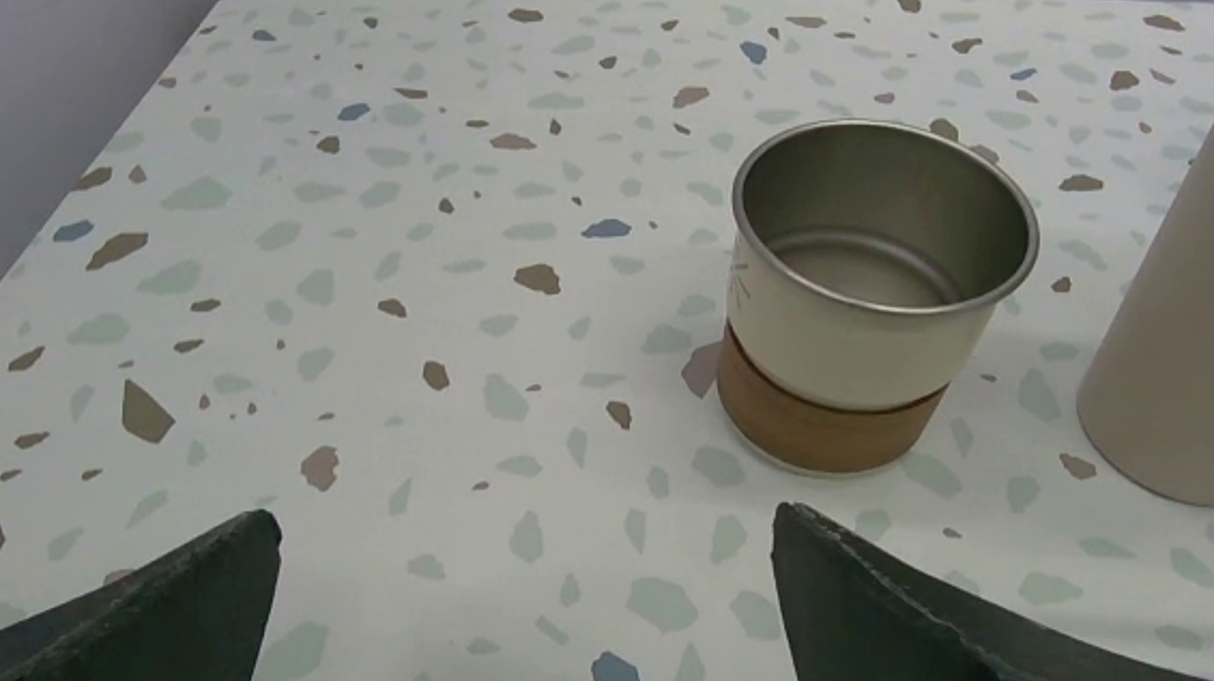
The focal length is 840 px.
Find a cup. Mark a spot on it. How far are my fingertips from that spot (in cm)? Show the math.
Where the fingertips would meet: pixel (528, 525), depth ≈ 14.8 cm
Cup: pixel (884, 245), depth ≈ 26.5 cm
Forward = object depth - fingertip depth = 26.5 - 14.8 = 11.7 cm
Right of the fingertips ≈ 10.6 cm
Down from the fingertips ≈ -6.9 cm
Straight-line distance = √(forward² + right² + down²) = √(11.7² + 10.6² + (-6.9)²) = 17.2 cm
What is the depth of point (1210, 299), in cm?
20.7
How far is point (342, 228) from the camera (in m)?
0.340
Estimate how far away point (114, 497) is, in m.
0.261
